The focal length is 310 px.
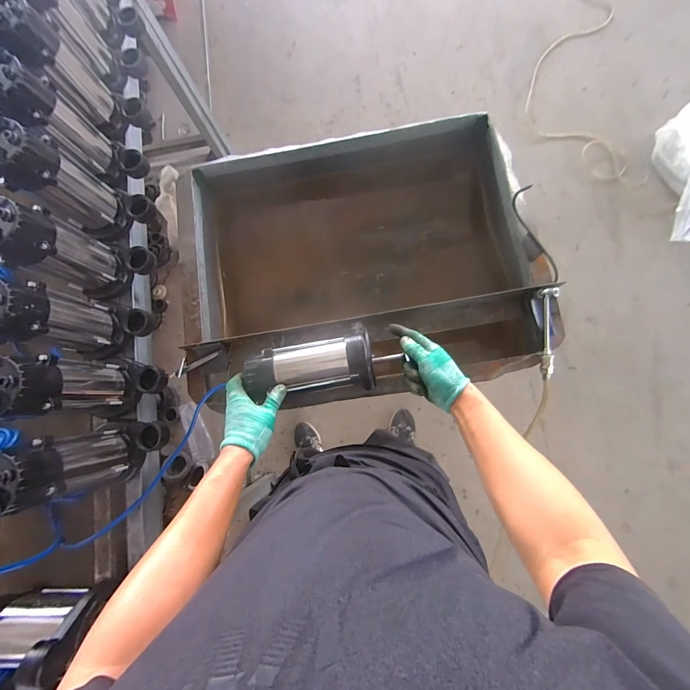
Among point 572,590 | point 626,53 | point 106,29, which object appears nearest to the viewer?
point 572,590

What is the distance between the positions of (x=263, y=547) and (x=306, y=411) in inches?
44.73

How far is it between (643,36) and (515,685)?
2375 millimetres

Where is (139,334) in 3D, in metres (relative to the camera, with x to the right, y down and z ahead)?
(-0.428, -0.022, 0.648)

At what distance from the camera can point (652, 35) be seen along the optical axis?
1.407m

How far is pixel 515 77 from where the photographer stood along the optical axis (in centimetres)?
146.8

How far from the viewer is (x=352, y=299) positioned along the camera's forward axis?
33.97 inches

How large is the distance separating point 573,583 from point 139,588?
422 millimetres

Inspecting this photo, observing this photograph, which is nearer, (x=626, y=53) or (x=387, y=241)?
(x=387, y=241)

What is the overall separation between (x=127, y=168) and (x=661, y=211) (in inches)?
77.47

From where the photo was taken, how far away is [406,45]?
157.7 centimetres

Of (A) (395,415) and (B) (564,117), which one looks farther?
(B) (564,117)

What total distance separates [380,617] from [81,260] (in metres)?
0.746

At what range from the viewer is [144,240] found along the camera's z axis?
752mm

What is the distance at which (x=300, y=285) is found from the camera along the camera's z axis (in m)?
0.871

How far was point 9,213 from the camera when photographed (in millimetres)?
479

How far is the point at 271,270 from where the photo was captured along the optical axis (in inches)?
34.50

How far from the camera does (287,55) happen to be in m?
1.593

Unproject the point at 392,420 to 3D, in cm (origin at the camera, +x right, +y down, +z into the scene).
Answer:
(20.2, 32.2, 132.7)

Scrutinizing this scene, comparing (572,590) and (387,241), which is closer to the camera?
(572,590)

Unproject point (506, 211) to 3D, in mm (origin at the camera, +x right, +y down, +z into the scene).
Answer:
(349, -288, 674)

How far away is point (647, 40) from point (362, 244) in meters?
1.813

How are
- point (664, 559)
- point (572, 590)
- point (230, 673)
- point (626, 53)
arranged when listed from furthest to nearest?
point (626, 53) > point (664, 559) > point (572, 590) > point (230, 673)
